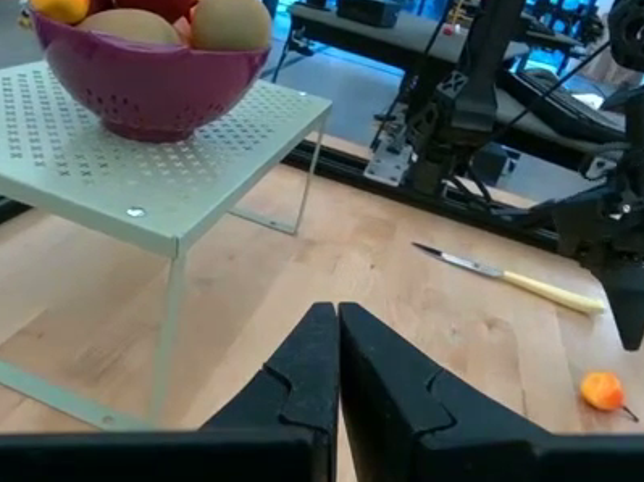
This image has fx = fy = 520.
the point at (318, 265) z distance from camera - 540 millimeters
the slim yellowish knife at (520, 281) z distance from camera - 602 millimeters
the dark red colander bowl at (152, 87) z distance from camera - 277 millimeters
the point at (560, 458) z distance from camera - 37 millimeters
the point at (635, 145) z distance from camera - 420 millimeters
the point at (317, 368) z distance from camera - 75 millimeters
